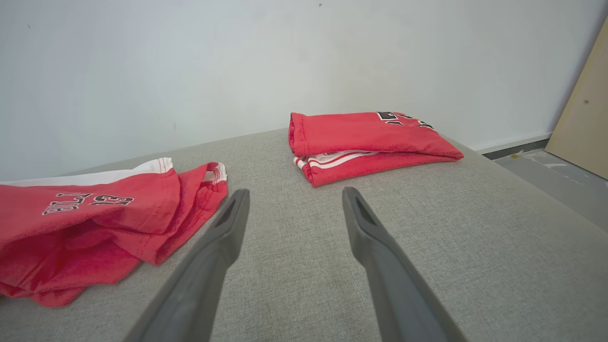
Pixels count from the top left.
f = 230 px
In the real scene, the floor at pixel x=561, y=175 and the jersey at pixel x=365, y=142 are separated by 90.1 cm, point to point.
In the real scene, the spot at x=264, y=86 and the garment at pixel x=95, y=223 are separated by 45.7 cm, point to point.
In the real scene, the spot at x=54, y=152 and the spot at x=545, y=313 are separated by 85.1 cm, point to point.
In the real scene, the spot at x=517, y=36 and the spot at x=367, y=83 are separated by 45.9 cm, point to point.
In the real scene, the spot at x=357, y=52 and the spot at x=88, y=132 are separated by 65.7 cm, point to point.
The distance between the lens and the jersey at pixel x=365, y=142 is 28.4 cm.
